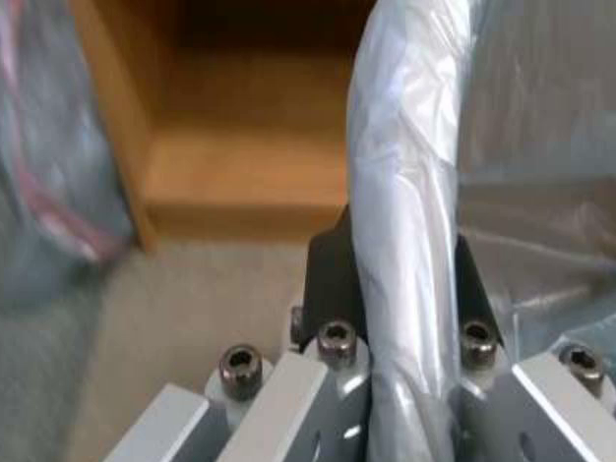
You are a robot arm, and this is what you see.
farther from lens, pixel x=272, y=333 or pixel x=406, y=349: pixel x=272, y=333
3D distance between pixel x=406, y=349 and pixel x=272, y=333: 41.2cm
pixel x=212, y=108 vs pixel x=19, y=78 depth delta: 9.4cm
distance from camera to pixel x=330, y=191: 50.8cm
d(pixel x=168, y=73, pixel x=19, y=78): 15.7cm
